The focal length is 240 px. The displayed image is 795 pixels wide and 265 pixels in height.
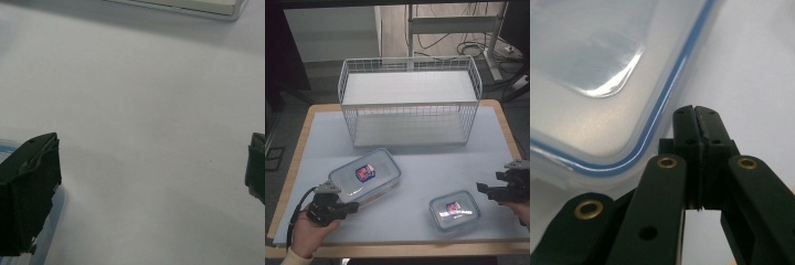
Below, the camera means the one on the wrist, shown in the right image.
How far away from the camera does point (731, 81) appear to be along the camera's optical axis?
197 millimetres

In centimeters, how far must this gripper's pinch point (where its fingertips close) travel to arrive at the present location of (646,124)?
6.1

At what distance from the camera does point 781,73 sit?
216 mm

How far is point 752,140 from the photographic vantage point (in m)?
0.180

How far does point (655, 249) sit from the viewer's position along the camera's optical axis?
0.048 metres

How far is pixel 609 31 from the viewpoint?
0.186m

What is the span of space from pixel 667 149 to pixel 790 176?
13.0 cm

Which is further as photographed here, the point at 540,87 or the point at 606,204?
the point at 540,87

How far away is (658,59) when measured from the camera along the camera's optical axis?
18.7 cm

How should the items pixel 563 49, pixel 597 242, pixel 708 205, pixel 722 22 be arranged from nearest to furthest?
pixel 597 242 < pixel 708 205 < pixel 563 49 < pixel 722 22

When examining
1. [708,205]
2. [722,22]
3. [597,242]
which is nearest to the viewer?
[597,242]

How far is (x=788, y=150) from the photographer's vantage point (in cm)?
18.6

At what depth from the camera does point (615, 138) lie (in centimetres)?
15.4

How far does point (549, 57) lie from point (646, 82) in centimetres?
6.6

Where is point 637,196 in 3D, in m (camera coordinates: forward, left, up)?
(0.064, 0.007, -0.017)

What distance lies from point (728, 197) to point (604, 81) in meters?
0.122

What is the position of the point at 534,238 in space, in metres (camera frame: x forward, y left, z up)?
(0.125, 0.065, -0.054)

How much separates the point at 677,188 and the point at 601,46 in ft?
0.475

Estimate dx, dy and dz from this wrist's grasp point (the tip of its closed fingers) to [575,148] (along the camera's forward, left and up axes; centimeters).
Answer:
(3.8, 6.2, -1.4)

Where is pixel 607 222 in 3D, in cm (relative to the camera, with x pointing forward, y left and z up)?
(5.8, 1.3, -2.2)

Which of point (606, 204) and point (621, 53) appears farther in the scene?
point (621, 53)

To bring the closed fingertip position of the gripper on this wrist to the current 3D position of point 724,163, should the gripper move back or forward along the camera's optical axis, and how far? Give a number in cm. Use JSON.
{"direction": "back", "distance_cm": 2.4}

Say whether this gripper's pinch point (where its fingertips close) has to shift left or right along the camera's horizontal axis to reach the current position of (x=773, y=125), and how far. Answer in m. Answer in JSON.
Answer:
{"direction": "right", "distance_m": 0.080}

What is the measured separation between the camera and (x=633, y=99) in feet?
0.553

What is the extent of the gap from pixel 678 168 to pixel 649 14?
0.551ft

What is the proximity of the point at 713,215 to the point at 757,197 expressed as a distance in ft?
0.319
